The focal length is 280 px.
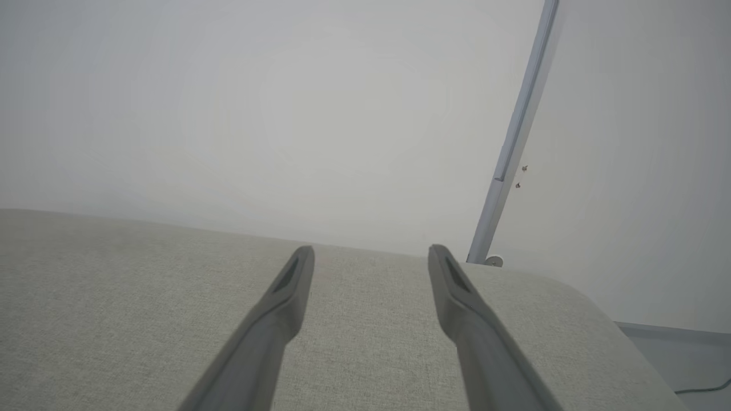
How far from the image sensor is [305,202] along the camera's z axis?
611mm

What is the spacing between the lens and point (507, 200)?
0.596 metres

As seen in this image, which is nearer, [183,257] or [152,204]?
[183,257]

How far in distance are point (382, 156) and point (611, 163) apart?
46.2 cm

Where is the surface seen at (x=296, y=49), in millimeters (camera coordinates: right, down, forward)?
(-118, -273, 493)

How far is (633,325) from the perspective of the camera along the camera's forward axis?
71.0 centimetres

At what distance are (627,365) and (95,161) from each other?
3.160 feet

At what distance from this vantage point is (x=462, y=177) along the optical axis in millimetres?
574

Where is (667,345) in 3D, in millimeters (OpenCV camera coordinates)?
(858, 398, 737)

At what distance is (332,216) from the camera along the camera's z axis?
0.621 m

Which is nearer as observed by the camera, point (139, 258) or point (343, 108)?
point (139, 258)

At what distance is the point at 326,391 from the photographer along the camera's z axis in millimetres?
232

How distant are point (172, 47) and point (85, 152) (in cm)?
32.2

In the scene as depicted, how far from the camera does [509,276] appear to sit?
0.411 m

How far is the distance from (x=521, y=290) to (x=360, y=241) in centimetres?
34.6

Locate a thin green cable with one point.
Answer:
(705, 390)

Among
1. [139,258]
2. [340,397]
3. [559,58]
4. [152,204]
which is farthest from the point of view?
[152,204]

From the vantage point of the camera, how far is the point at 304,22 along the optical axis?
476mm
